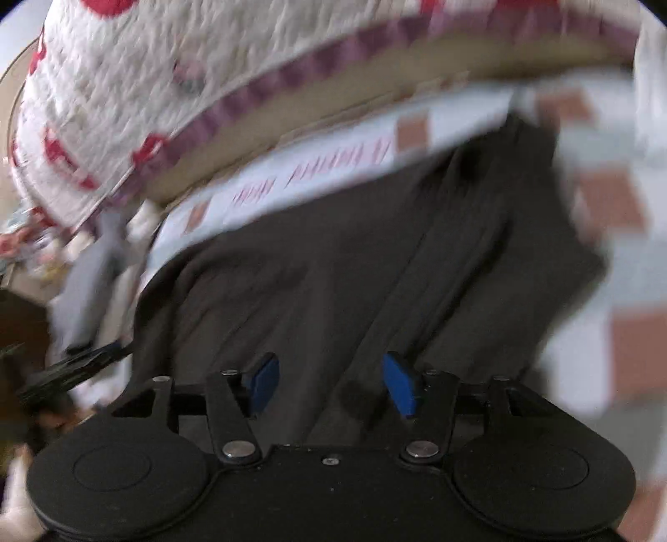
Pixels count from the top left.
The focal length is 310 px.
Which of the two, the spot at pixel (272,273) or the spot at pixel (135,169), is further from the camera? spot at pixel (135,169)
how far apart the spot at pixel (586,322) and the spot at pixel (510,475)
(in cm) Number only. 19.7
Is the spot at pixel (510,475) or the spot at pixel (586,322) the nearer one? spot at pixel (510,475)
Under 20 centimetres from the camera, the spot at pixel (464,128)? Return a boolean. false
Looking at this photo, is the spot at pixel (322,237) or the spot at pixel (126,214) farther from where the picture was taken? spot at pixel (126,214)
How far is it from the spot at pixel (135,169) over to the spot at pixel (272,273) in cm? Number only. 51.1
Measure the spot at pixel (464,128) to the spot at pixel (322,237), straight line. (in cm) Number only. 20.3
